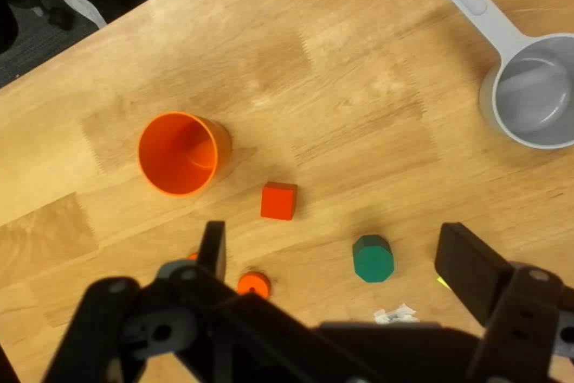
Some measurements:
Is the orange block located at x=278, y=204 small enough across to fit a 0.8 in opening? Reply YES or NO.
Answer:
NO
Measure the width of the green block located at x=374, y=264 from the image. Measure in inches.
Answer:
around 1.5 in
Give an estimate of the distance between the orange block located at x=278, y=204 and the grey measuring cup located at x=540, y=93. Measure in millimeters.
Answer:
around 256 mm
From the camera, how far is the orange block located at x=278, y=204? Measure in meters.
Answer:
around 0.402 m
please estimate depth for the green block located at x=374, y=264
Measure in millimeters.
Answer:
around 383 mm
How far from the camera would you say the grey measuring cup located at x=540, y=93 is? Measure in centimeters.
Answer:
around 35.4 cm
